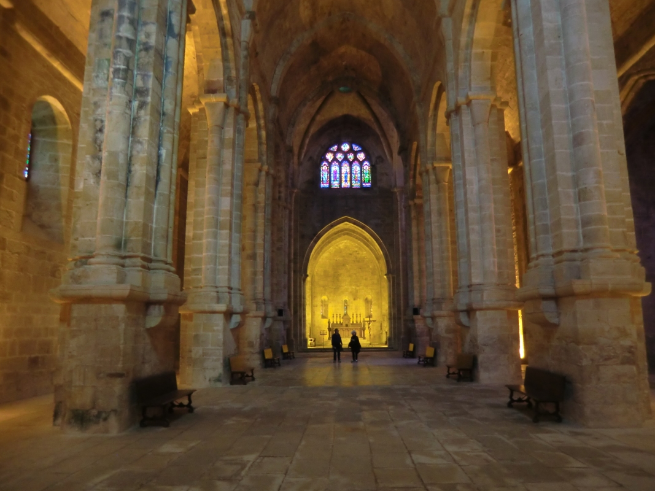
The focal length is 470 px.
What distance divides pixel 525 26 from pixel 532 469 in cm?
689

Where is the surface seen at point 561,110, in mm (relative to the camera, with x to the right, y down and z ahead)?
(3573, -2059, 7168)

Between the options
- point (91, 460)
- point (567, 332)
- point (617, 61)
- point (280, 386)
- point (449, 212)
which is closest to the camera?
point (91, 460)

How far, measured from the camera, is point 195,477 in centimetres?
452

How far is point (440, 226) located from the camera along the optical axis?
16875mm

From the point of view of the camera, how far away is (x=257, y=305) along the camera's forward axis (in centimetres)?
1680

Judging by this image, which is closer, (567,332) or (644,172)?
(567,332)

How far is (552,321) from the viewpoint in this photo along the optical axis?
701 cm

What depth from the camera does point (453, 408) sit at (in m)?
8.02

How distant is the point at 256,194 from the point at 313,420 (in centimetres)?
1141

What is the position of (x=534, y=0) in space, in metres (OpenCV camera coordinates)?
(3.38, -4.01, 7.68)

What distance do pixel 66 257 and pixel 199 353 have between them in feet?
15.2

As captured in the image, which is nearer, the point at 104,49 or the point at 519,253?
the point at 104,49

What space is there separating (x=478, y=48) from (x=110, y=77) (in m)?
9.14

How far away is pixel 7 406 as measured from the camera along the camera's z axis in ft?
30.4

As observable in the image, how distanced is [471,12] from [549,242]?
7.48 meters

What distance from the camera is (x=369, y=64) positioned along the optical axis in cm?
2353

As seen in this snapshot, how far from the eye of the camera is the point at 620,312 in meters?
6.50

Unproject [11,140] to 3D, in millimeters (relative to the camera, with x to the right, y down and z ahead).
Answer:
(-7114, -2360, 10578)

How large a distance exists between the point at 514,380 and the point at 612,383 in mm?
5165

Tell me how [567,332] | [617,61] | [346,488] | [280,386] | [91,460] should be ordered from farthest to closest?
[617,61] → [280,386] → [567,332] → [91,460] → [346,488]

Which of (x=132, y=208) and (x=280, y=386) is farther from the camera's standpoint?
(x=280, y=386)

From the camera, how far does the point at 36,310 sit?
11.1 meters
